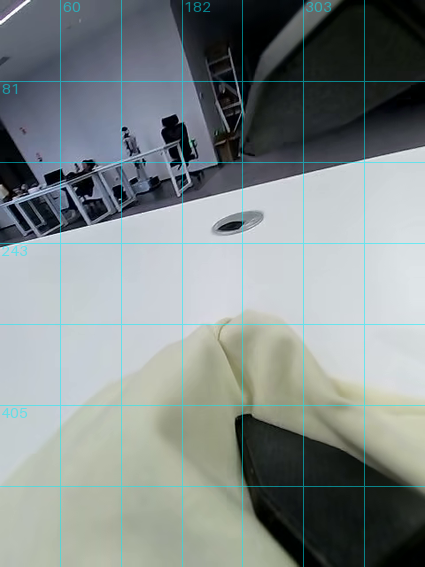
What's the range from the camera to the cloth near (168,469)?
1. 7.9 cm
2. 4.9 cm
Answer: 1
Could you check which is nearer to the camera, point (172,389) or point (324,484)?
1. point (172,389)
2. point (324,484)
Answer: 2
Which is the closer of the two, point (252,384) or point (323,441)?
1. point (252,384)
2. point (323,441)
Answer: 2
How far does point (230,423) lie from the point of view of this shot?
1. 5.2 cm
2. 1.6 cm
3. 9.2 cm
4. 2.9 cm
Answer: 3
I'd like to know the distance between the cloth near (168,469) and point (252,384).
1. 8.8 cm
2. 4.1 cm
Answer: 2
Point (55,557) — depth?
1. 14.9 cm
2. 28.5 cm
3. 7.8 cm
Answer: 3
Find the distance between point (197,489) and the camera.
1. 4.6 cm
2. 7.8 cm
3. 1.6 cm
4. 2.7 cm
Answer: 2
